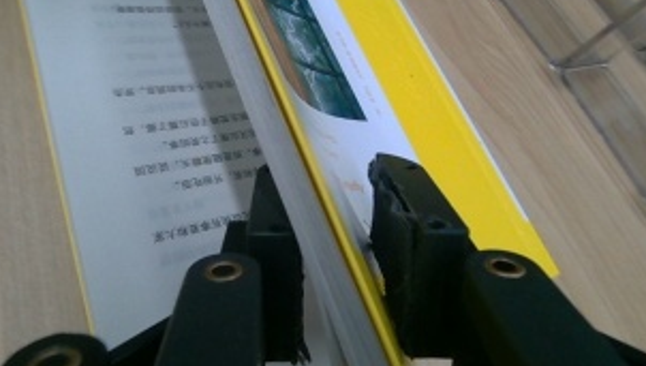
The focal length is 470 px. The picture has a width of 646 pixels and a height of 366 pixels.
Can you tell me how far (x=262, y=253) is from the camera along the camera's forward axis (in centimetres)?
7.6

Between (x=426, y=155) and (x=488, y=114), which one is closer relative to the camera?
(x=426, y=155)

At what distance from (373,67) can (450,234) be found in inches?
4.33

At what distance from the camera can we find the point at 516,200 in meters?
0.194

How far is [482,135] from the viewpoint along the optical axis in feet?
0.676

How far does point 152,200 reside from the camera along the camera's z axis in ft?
0.377

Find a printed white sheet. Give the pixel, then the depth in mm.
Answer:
(135, 97), 136 mm

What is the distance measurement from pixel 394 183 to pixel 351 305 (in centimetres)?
2.6

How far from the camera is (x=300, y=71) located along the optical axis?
13.2 cm

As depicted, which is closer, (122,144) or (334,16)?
(122,144)

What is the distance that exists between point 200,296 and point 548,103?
224 millimetres

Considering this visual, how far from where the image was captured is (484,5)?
256mm

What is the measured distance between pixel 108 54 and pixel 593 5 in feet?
1.015

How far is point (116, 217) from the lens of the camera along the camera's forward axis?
10.6cm

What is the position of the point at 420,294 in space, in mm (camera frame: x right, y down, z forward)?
(16, 18, 78)

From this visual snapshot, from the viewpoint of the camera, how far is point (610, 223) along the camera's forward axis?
215 mm

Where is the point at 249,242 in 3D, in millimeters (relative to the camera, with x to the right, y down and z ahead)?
(-12, 10, 76)

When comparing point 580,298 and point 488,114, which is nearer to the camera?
point 580,298
